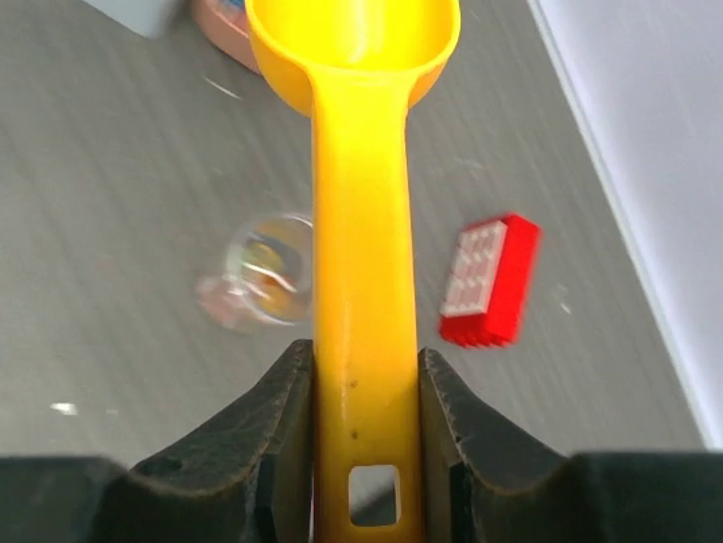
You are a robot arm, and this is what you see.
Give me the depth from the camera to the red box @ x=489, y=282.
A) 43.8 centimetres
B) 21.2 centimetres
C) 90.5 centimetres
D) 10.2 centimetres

A) 43.8 centimetres

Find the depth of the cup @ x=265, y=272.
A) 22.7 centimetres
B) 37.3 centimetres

B) 37.3 centimetres

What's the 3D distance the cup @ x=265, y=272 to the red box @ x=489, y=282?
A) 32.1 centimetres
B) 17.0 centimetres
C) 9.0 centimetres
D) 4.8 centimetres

B) 17.0 centimetres

